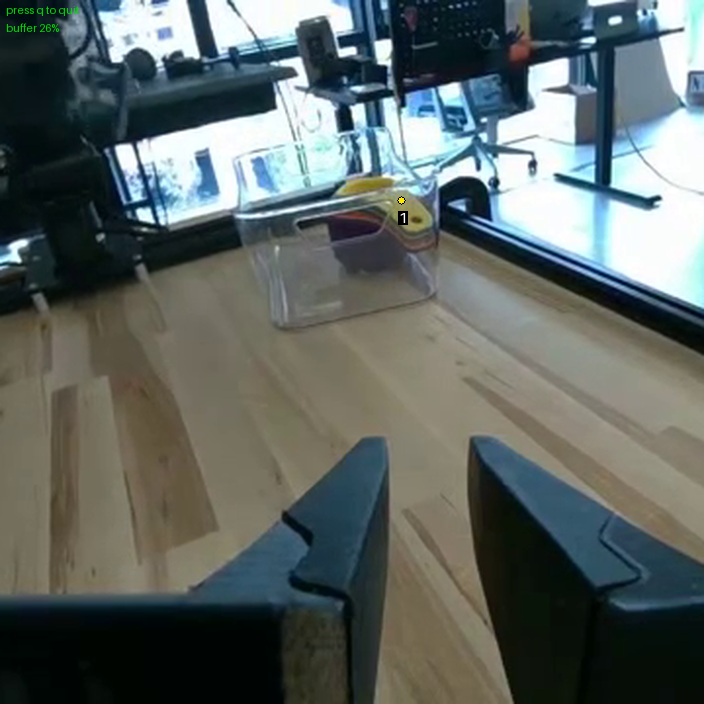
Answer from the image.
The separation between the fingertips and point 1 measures 0.440 meters.
